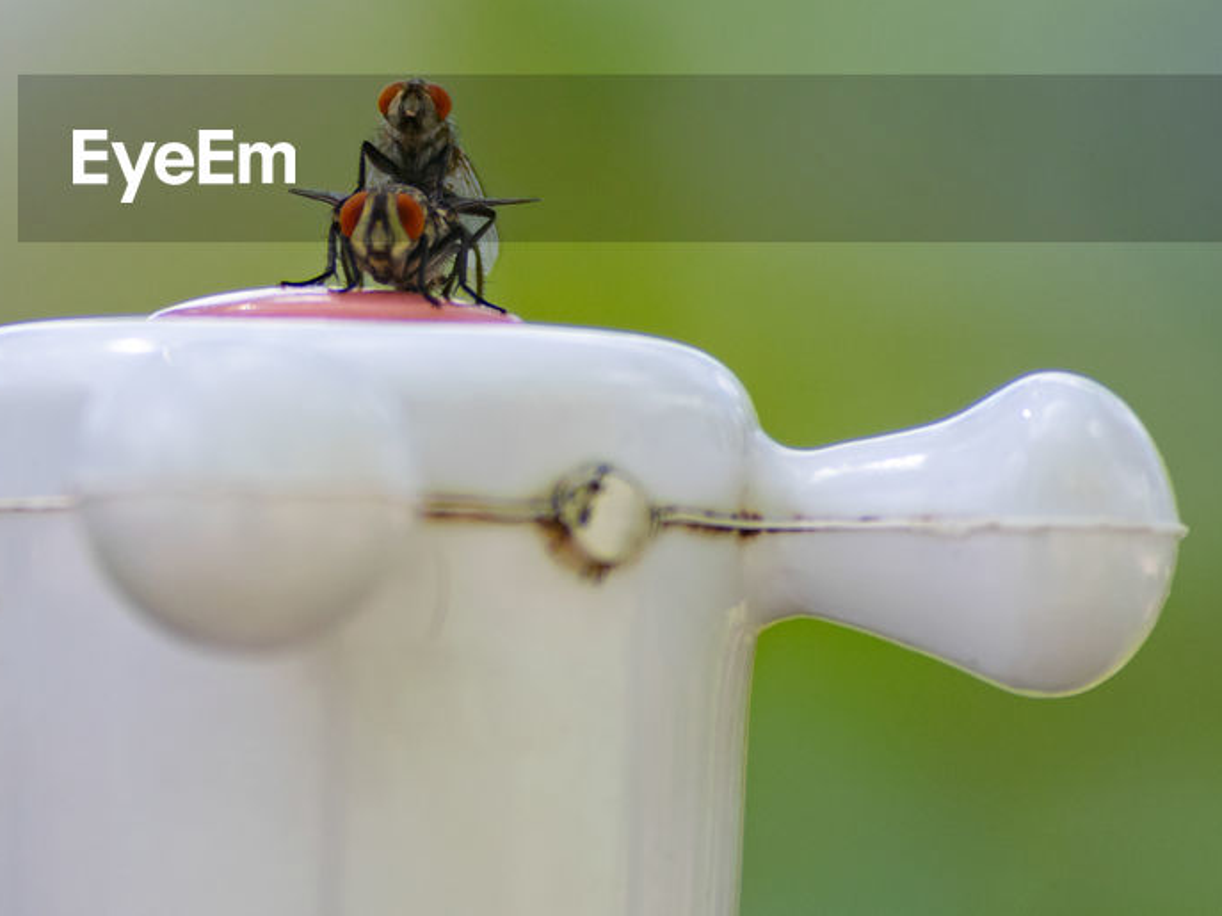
- Estimate depth: the pink ceramic top.
(A) 4.6 inches
(B) 12.2 inches
(C) 7.5 inches
(D) 19.8 inches
- A
- What's the overall length of the pink ceramic top?
- 0.5 inches
